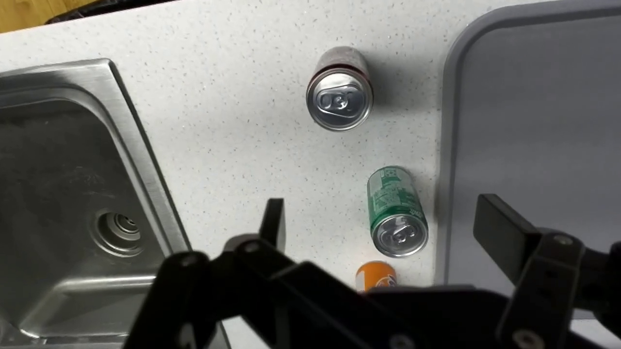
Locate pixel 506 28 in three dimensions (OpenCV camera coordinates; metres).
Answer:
(0.187, -0.138, 0.345)

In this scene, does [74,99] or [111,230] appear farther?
[111,230]

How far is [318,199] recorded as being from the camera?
0.458 meters

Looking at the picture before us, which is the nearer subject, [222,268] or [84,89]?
[222,268]

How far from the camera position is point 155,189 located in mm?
470

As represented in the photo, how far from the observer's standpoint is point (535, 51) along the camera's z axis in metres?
0.352

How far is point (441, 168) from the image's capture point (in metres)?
0.406

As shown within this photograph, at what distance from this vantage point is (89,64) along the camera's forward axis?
400 millimetres

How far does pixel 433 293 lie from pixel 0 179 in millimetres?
753

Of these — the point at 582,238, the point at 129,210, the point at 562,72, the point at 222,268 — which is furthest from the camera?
the point at 129,210

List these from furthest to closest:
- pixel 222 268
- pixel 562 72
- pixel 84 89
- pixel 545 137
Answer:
pixel 84 89 > pixel 545 137 > pixel 562 72 > pixel 222 268

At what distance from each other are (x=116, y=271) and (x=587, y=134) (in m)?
0.809

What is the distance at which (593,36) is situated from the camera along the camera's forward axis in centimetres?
34.2

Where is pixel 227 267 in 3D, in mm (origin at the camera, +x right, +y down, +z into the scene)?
(-27, 31, 112)

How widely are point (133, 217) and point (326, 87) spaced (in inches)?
20.83

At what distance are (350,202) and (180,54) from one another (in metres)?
0.265

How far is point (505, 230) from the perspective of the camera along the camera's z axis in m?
0.134

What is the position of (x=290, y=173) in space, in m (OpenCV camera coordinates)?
(-0.029, 0.004, 0.444)

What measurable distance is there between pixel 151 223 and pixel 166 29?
10.54 inches

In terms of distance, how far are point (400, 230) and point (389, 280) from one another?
0.150m

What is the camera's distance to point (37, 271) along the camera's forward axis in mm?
689

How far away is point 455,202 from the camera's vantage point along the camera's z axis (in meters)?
0.439
